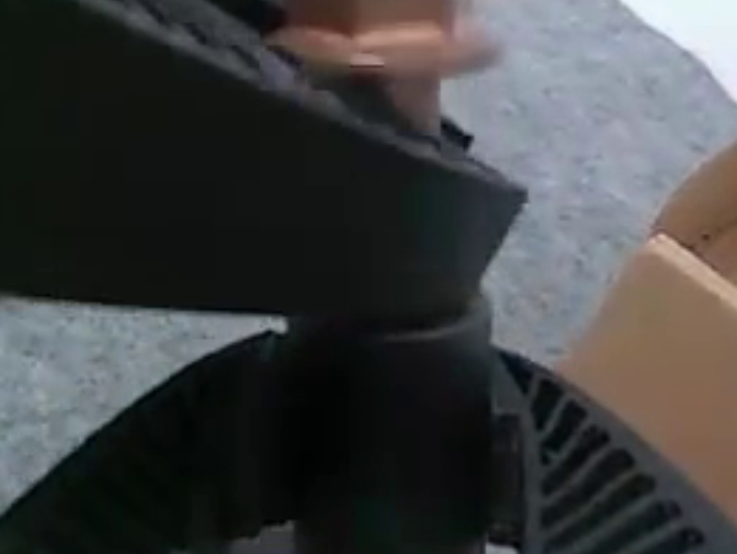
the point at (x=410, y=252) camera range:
10.7 cm.
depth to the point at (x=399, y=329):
11.5 cm.
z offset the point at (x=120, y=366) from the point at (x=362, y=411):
22.6 cm.
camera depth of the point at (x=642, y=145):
50.8 cm.
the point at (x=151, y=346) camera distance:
34.9 cm.
